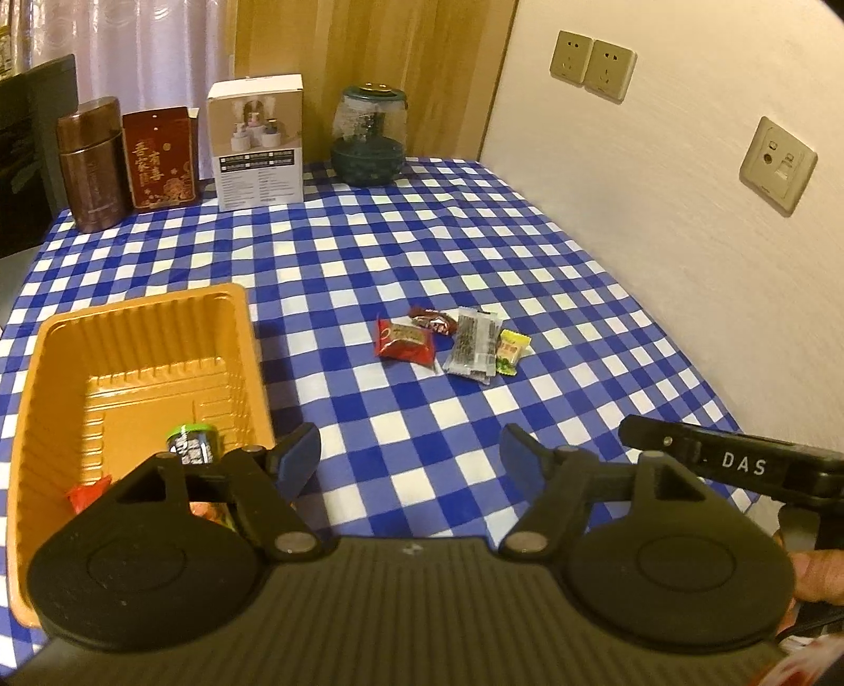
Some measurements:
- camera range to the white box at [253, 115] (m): 0.442
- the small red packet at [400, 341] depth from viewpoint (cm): 35.8
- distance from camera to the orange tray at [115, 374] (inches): 11.9
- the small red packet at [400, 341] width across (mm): 33
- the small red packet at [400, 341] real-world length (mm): 56
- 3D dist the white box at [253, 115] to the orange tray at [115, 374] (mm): 370
